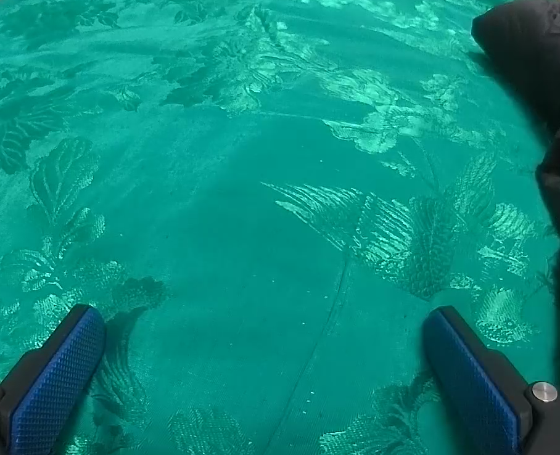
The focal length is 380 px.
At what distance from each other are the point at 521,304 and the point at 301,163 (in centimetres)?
10.2

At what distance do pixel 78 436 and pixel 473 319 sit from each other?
0.123 meters

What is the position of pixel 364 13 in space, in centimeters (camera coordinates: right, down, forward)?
(7.6, -18.5, 29.2)

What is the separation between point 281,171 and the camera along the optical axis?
0.151 meters

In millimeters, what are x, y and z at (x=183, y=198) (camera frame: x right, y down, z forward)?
(-36, -11, 139)

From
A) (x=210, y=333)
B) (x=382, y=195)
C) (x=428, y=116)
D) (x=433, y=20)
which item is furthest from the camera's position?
(x=433, y=20)

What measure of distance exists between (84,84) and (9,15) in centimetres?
27.5

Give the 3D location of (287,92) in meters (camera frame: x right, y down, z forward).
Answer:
(0.004, -0.070, 0.192)

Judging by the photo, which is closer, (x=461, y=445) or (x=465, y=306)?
(x=461, y=445)

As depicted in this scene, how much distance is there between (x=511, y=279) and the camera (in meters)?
0.120

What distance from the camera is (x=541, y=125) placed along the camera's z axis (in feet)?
0.641

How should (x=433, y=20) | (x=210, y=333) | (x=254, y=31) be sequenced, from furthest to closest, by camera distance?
(x=433, y=20) → (x=254, y=31) → (x=210, y=333)

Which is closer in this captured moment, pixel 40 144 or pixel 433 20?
pixel 40 144

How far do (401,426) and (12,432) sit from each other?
0.308 feet

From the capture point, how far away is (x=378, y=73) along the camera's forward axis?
215mm

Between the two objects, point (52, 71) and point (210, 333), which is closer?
point (210, 333)

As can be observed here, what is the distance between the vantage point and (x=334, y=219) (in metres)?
0.136

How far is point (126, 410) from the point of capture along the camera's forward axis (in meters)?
0.088

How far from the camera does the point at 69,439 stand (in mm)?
80

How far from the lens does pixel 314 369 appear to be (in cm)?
10.0

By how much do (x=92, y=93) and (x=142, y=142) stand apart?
64 millimetres

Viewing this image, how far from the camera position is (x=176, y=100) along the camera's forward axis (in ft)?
0.602

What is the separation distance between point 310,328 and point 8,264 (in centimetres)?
10.7
